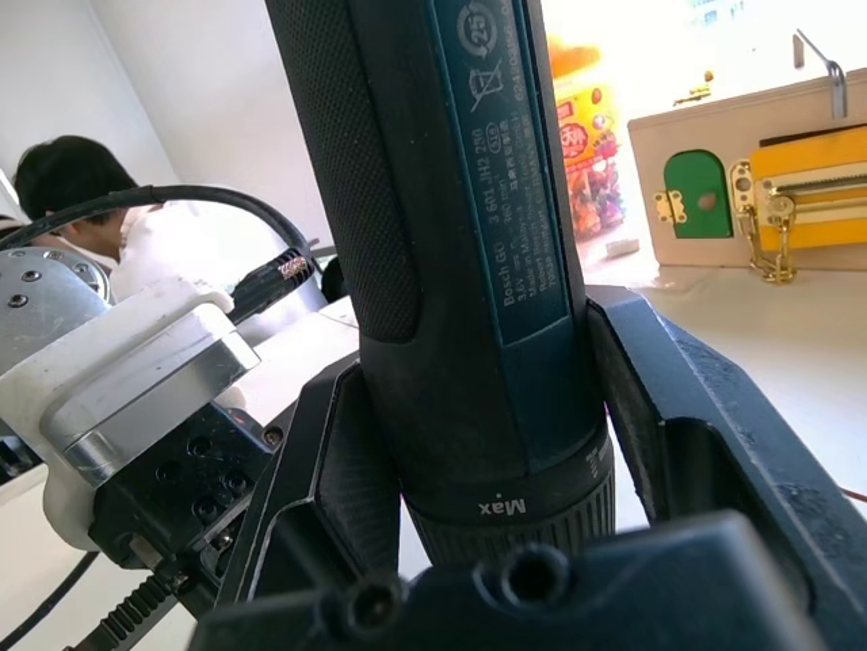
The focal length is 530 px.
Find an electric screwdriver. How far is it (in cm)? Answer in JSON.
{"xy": [440, 176], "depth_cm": 6.2}
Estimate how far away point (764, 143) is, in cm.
35.5
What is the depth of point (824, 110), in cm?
32.6
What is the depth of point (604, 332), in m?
0.073
